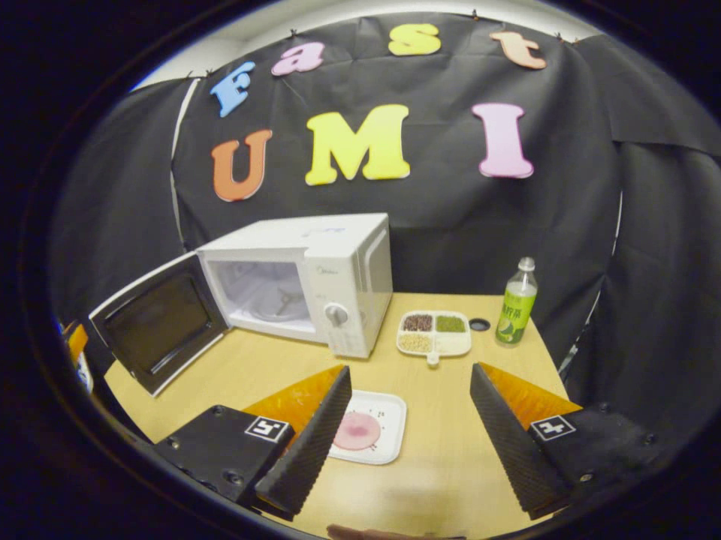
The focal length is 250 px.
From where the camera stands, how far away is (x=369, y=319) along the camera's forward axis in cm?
44.6

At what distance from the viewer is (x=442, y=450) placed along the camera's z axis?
226 mm

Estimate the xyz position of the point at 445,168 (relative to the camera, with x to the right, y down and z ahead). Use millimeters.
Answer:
(233, -337, 608)

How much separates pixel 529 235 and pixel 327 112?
80.1 cm

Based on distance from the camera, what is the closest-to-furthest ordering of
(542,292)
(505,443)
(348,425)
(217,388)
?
1. (505,443)
2. (348,425)
3. (217,388)
4. (542,292)

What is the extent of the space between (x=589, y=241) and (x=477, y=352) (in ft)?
1.864

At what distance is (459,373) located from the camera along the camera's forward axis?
36.5cm

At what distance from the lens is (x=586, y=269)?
0.526 meters

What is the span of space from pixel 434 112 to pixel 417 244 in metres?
0.484

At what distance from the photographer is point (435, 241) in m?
0.698

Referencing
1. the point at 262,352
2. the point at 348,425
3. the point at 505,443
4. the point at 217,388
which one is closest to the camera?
the point at 505,443

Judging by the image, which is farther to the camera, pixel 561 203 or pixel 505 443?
pixel 561 203

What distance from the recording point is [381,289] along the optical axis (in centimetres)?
53.5

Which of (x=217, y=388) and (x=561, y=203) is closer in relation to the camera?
(x=217, y=388)

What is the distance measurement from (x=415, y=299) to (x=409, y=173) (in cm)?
41.9

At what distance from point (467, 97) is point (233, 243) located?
789mm

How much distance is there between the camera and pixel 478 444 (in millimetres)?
219

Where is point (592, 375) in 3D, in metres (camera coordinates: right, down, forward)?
(0.804, 0.441, 0.469)

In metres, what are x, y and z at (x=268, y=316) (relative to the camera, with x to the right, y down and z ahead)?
(-0.239, 0.130, 0.577)

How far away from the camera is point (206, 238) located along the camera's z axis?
3.276 ft

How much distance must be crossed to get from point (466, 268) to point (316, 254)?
0.515 metres

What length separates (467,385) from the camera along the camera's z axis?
1.099 ft

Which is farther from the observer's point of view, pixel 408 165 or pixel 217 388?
pixel 408 165
